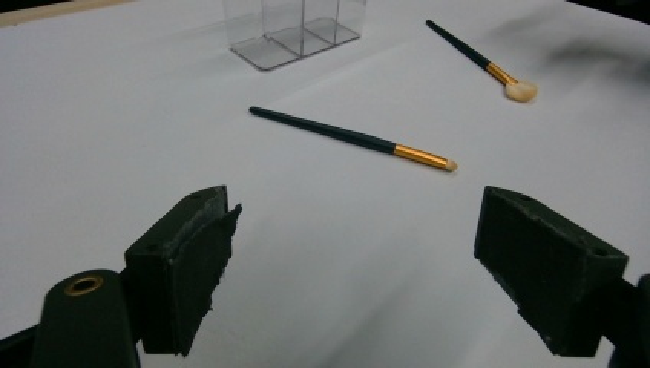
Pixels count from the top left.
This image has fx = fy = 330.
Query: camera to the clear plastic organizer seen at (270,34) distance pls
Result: 272mm
